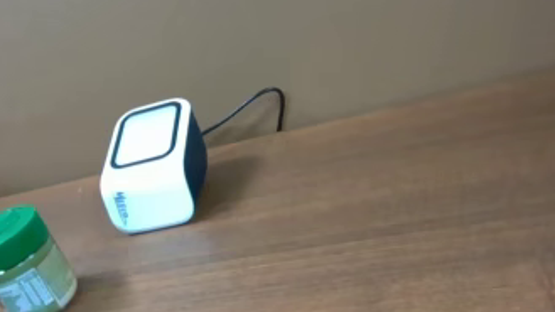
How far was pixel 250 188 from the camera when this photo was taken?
1.809 ft

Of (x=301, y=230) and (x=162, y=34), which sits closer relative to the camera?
(x=301, y=230)

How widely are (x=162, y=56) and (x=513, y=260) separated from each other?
17.03 inches

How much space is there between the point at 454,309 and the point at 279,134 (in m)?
0.345

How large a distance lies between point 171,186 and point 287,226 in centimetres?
11.9

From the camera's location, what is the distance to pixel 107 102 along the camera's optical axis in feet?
2.182

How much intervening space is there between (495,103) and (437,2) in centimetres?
11.9

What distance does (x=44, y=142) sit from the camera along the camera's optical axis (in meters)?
0.703

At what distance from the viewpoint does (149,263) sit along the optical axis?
0.484m

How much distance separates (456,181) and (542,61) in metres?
0.221

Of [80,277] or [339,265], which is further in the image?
[80,277]

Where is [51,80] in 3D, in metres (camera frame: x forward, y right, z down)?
(0.658, -0.277, -0.093)

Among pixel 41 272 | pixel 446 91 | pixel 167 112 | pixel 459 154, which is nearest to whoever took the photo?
pixel 41 272

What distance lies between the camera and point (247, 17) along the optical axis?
59.6 cm

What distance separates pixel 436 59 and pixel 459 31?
0.124 ft

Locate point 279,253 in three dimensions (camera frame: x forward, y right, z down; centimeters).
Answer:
(44.0, 0.1, 7.8)

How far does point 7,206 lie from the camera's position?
70.9 cm

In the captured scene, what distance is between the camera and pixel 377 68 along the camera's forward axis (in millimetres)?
607

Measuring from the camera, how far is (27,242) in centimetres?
42.7

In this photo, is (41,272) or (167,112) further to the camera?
(167,112)

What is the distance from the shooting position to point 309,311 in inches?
14.71

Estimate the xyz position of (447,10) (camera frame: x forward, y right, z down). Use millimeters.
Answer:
(569, 176, -150)

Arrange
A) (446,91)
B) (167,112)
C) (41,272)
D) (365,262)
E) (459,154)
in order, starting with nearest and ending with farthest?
(365,262) < (41,272) < (459,154) < (167,112) < (446,91)
